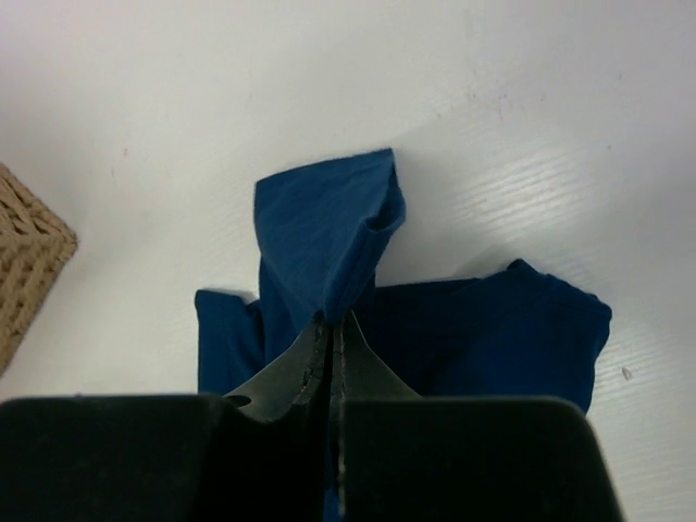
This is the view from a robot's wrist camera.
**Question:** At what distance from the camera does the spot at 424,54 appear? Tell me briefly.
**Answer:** From the lens, the spot at 424,54 is about 26.0 cm away.

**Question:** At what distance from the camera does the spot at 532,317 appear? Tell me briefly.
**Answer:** From the lens, the spot at 532,317 is about 24.1 cm away.

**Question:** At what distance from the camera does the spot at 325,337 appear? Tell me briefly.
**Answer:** From the lens, the spot at 325,337 is about 11.4 cm away.

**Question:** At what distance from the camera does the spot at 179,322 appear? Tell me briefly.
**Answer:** From the lens, the spot at 179,322 is about 31.4 cm away.

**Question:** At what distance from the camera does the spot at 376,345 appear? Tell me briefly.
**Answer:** From the lens, the spot at 376,345 is about 26.6 cm away.

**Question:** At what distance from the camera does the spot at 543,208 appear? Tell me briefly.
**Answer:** From the lens, the spot at 543,208 is about 24.6 cm away.

